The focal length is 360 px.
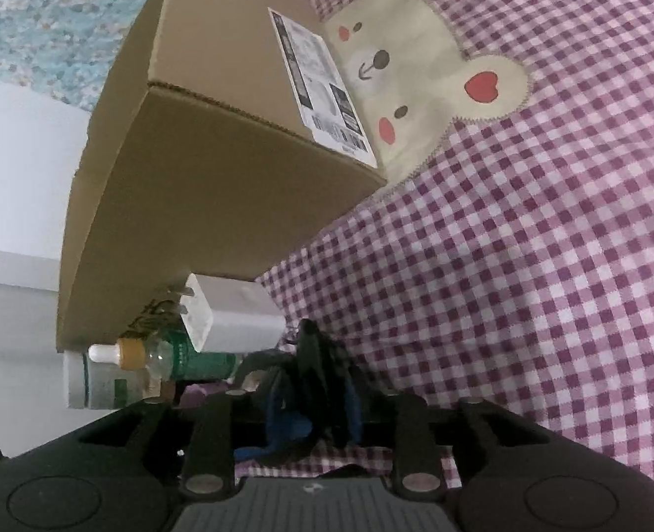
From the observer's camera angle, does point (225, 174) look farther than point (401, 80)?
No

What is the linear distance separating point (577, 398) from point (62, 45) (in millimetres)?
1194

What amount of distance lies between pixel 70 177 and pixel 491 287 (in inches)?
40.55

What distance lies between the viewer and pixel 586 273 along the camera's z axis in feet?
0.32

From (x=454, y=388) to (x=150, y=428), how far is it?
10.2 centimetres

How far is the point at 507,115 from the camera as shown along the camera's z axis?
0.401 ft

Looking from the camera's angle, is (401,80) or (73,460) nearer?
(73,460)

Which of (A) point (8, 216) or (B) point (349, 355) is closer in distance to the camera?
(B) point (349, 355)

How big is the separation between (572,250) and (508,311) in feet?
0.10

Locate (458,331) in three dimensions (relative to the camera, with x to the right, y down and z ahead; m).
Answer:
(0.048, 0.023, 0.127)

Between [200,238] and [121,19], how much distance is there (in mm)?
941

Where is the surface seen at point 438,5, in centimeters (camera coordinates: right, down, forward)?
(5.8, -13.3, 14.9)

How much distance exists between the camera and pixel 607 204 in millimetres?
93

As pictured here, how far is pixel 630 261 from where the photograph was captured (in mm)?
86

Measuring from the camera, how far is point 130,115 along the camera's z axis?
0.986ft

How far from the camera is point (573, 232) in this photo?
0.10m

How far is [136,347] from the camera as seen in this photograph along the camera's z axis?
7.40 inches

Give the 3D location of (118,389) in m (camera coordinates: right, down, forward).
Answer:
(-0.165, 0.096, 0.249)

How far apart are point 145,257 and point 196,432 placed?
119 millimetres

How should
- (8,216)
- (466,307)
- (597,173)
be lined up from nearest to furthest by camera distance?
(597,173) → (466,307) → (8,216)

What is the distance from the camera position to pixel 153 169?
0.11 m

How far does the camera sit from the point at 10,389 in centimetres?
77.3

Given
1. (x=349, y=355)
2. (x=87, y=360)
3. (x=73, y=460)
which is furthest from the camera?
(x=87, y=360)
